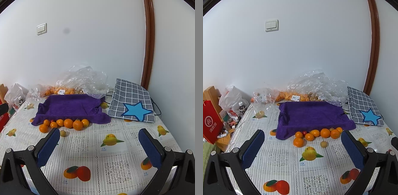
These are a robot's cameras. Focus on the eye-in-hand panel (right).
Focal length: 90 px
Looking at this photo, would you say the purple towel located at x=311, y=115 is nearer to the camera than the table located at x=289, y=165? Answer yes or no.
no
distance camera the point at x=252, y=55
Report lengths in cm.
55.6
what depth is the small pale fruit located at x=324, y=144 at
Report lengths in cm.
31.0
